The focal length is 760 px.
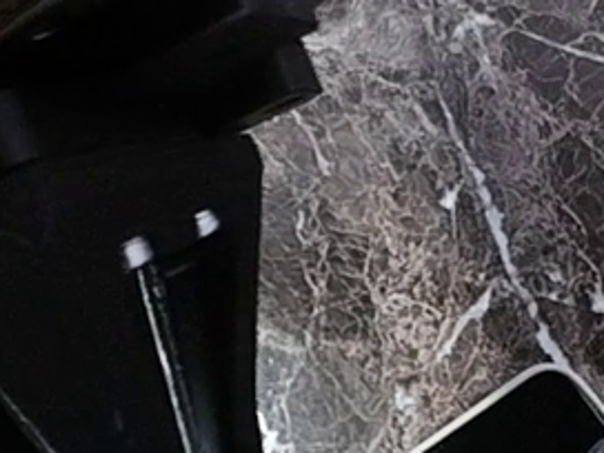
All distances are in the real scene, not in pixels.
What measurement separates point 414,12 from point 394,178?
0.085 metres

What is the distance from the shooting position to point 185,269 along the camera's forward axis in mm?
119

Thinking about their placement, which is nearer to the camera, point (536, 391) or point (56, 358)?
point (56, 358)

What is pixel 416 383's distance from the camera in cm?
27.6

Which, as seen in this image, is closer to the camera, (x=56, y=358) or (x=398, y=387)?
(x=56, y=358)

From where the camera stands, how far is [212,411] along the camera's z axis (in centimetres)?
11.6

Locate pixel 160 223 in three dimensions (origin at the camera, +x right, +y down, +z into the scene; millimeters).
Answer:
(-19, -1, 100)

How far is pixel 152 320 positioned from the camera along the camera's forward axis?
104 mm

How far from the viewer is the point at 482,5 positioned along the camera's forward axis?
0.330 metres

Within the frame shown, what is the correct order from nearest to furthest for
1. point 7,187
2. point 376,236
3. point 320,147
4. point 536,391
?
1. point 7,187
2. point 536,391
3. point 376,236
4. point 320,147

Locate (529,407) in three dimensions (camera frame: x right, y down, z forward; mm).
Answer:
(79, 62, 250)

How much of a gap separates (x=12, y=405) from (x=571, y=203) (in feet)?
0.803

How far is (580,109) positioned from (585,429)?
0.133 meters

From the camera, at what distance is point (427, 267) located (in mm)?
291

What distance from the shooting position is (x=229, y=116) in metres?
0.116

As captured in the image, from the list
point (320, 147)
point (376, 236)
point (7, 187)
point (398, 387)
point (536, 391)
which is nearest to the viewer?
point (7, 187)

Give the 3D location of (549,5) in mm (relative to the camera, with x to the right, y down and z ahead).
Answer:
(108, -102, 321)

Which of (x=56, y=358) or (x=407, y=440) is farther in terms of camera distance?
(x=407, y=440)

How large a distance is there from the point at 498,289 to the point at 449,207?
0.128 ft

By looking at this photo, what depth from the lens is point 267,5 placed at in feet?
0.293

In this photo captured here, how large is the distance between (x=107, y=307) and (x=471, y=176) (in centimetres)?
23.3

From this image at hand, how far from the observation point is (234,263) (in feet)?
0.396
